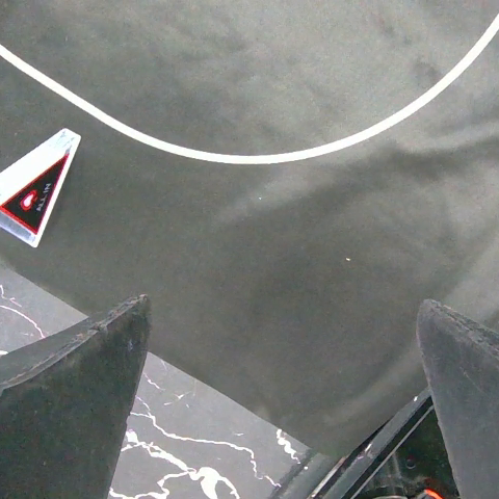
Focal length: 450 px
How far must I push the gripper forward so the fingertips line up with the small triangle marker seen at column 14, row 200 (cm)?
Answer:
Close to 7.4 cm.
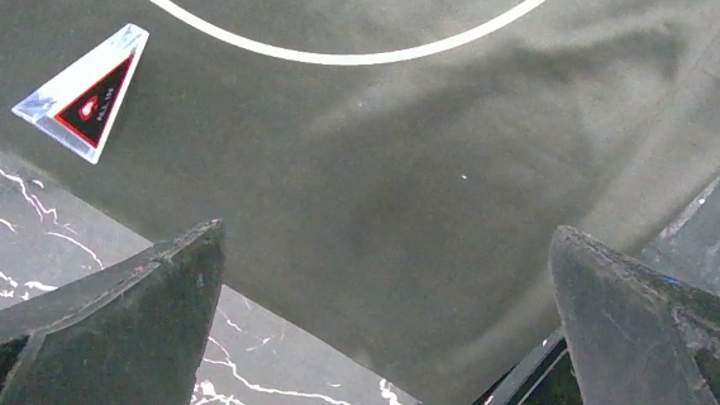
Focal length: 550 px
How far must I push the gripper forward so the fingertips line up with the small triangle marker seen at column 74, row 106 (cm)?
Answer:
Close to 8.0 cm.
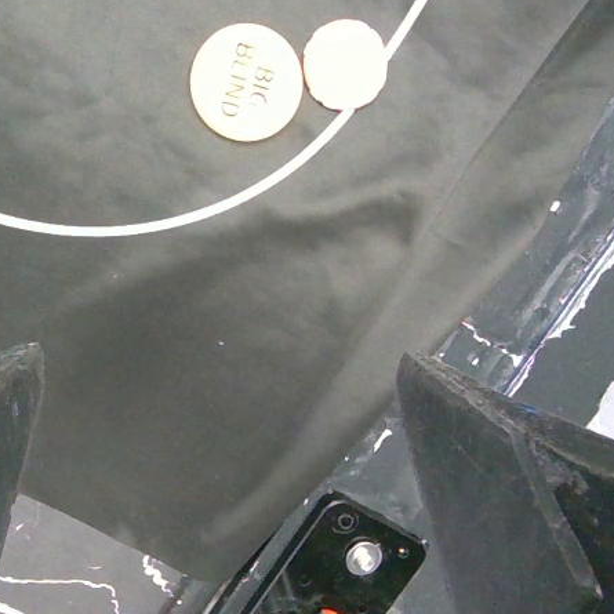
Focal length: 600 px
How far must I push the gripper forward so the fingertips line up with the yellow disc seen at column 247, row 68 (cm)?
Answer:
Close to 16.3 cm.
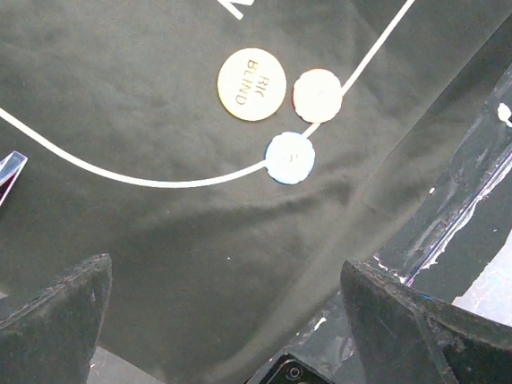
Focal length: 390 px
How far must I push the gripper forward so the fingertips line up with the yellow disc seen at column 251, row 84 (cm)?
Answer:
Close to 17.4 cm.
